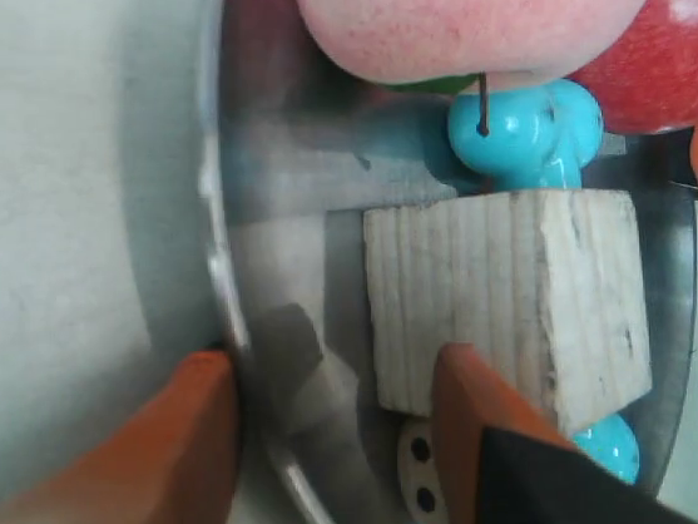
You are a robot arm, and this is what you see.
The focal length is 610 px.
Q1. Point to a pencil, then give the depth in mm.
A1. Not in this picture

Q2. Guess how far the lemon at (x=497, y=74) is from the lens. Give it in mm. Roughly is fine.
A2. Lemon not found

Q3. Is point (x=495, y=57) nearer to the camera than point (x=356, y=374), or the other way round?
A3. point (x=495, y=57)

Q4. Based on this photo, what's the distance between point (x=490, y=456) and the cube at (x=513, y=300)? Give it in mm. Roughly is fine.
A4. 46

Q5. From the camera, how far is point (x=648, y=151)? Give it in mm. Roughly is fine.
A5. 263

